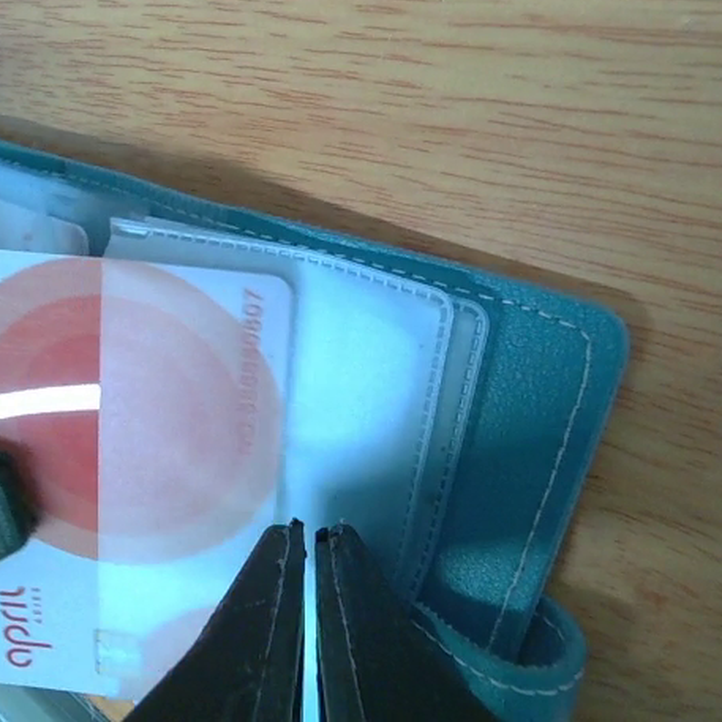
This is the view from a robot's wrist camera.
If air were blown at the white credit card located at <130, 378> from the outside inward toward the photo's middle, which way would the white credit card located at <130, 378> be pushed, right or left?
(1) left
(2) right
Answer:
2
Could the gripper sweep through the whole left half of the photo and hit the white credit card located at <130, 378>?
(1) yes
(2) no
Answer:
1
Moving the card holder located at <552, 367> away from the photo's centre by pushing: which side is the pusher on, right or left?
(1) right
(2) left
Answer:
2
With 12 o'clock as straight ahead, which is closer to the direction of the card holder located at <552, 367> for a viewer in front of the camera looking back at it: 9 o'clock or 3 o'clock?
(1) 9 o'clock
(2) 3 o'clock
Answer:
1
